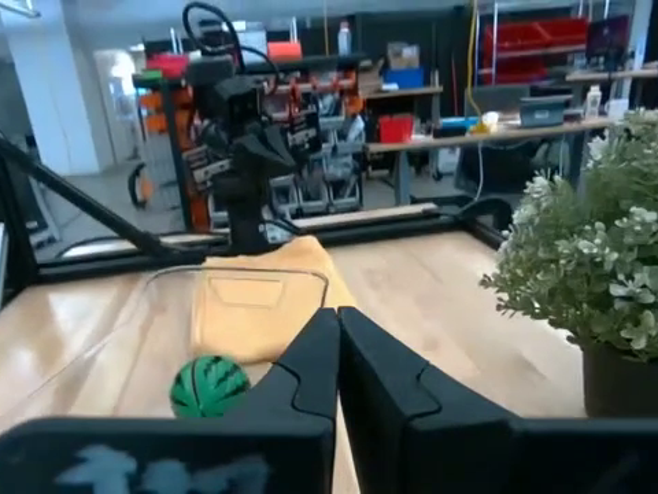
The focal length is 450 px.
The photo places the surface at <326, 202> at a depth of 2.30m.
The photo places the surface at <307, 209> at a depth of 2.26m.
The photo places the surface at <587, 402> at a depth of 0.34m.
